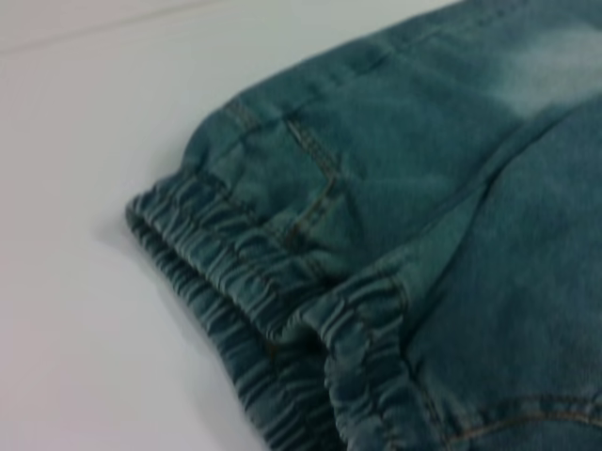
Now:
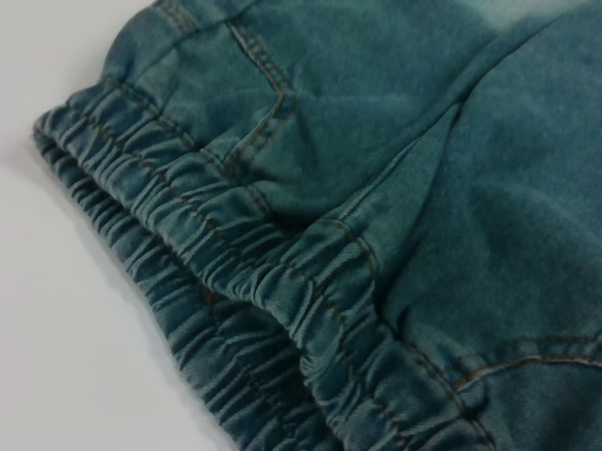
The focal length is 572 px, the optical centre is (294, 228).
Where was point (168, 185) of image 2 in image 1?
[237, 254]
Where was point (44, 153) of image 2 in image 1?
[134, 229]
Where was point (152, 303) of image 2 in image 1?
[223, 354]
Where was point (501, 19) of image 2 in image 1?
[527, 109]
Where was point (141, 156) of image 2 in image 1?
[214, 230]
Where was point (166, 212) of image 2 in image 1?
[235, 277]
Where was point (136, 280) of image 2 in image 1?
[210, 334]
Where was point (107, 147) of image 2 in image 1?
[186, 224]
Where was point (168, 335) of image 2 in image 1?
[235, 382]
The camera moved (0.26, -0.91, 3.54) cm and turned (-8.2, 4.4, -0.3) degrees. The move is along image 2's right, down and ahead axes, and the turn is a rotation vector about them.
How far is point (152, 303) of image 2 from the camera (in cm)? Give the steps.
Match in image 1: (223, 354)
Lens distortion: small
Corrected for the turn = (223, 354) rotated by (8.2, -4.4, 0.3) degrees = (179, 271)
Shift in y = 271 - 303 = -32 px
Pixels from centre = 271 - 228 = 43 px
Depth = (focal length * move down - pixels from centre * move ahead) / shift = (572 * (-0.91) - 43 * 3.54) / (-32) = (-520.52 - 152.22) / (-32) = -672.74 / (-32) = 21.0 cm
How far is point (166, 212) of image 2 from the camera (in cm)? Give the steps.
Match in image 1: (235, 277)
Lens distortion: small
Corrected for the turn = (235, 277) rotated by (8.2, -4.4, 0.3) degrees = (190, 195)
Shift in x = 190 - 166 = 24 px
Pixels from centre = 190 - 294 = -104 px
Depth = (focal length * move right - pixels from centre * move ahead) / shift = (572 * 0.26 - (-104) * 3.54) / 24 = (148.72 - (-368.16)) / 24 = 516.88 / 24 = 21.5 cm
